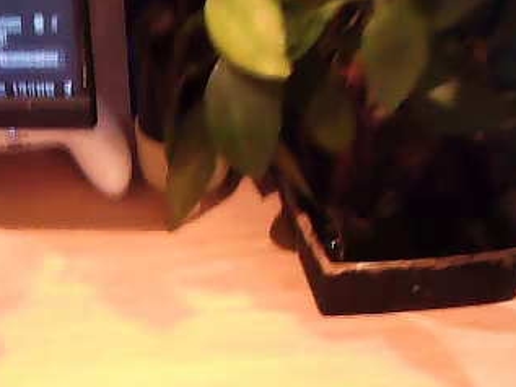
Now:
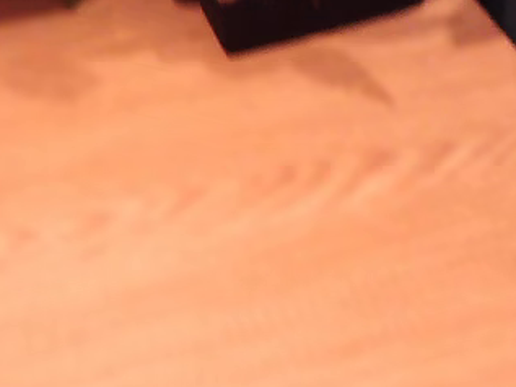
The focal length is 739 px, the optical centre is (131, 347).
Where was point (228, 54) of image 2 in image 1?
[323, 313]
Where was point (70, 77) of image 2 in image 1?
[167, 303]
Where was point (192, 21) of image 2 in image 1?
[288, 268]
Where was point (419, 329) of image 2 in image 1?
out of view
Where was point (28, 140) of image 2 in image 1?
[120, 364]
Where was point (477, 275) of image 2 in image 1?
out of view
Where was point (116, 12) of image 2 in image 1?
[216, 242]
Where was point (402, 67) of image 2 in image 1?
[492, 363]
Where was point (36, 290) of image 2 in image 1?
out of view
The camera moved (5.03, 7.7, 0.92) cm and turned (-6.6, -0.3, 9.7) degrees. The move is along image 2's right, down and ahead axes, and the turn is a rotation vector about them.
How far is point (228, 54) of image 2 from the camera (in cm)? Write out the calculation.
Same point in image 1: (323, 313)
Lens distortion: small
With the camera's turn undone = (323, 313) rotated by (6.6, 0.3, -9.7) degrees = (314, 194)
Shift in y = 194 − 54 = 140 px
Pixels from centre = 194 − 347 = -153 px
Depth = (focal length × move down − pixels from centre × move ahead) / shift = (739 × 7.7 − (-153) × 0.92) / 140 = (5690.3 − (-140.76)) / 140 = 5831.06 / 140 = 41.7 cm
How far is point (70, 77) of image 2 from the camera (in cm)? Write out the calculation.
Same point in image 1: (167, 303)
Lens distortion: small
With the camera's turn undone = (167, 303) rotated by (6.6, 0.3, -9.7) degrees = (156, 211)
Shift in y = 211 − 77 = 134 px
Pixels from centre = 211 − 347 = -136 px
Depth = (focal length × move down − pixels from centre × move ahead) / shift = (739 × 7.7 − (-136) × 0.92) / 134 = (5690.3 − (-125.12)) / 134 = 5815.42 / 134 = 43.4 cm
